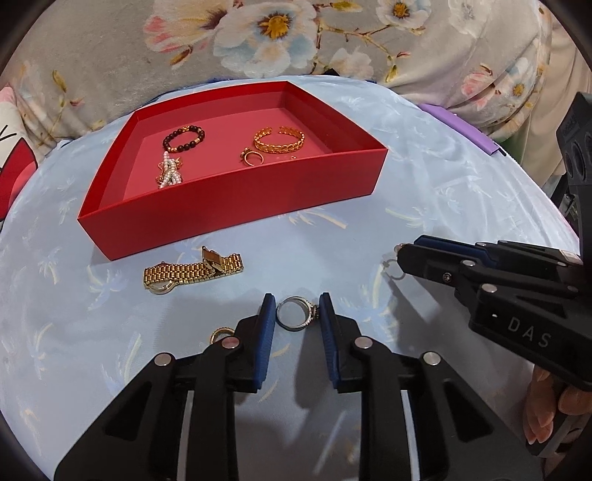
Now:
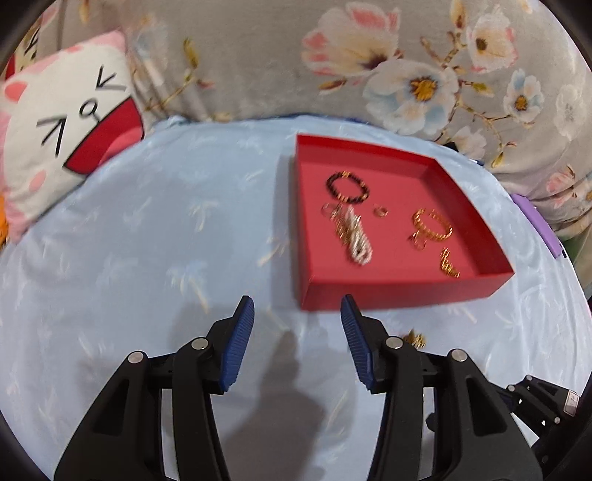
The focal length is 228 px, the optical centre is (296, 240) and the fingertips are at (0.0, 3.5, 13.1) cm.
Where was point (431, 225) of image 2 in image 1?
[278, 140]
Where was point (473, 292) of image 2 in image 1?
[331, 189]
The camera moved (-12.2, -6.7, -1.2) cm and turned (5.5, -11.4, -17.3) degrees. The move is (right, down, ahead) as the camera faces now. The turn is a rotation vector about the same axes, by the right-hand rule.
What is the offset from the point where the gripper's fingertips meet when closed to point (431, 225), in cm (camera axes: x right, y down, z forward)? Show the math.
In image 1: (278, 140)
Lens distortion: too large to triangulate
Depth by eye ≈ 27.1 cm
Right of the camera ≈ 18.5 cm
Down from the camera ≈ -2.0 cm
Offset = (right, down, depth) - fingertips = (18.5, -2.0, 27.1) - (0.0, 3.5, 13.1) = (18.5, -5.5, 14.0) cm
Would closing now pinch that exact spot? no
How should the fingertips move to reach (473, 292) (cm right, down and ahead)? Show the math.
In image 1: (331, 189)
Lens distortion: too large to triangulate
Depth by eye ≈ 17.8 cm
Right of the camera ≈ 18.2 cm
Down from the camera ≈ 5.4 cm
Offset = (right, down, depth) - fingertips = (18.2, 5.4, 17.8) - (0.0, 3.5, 13.1) = (18.2, 1.9, 4.7) cm
Would closing now pinch that exact spot? no
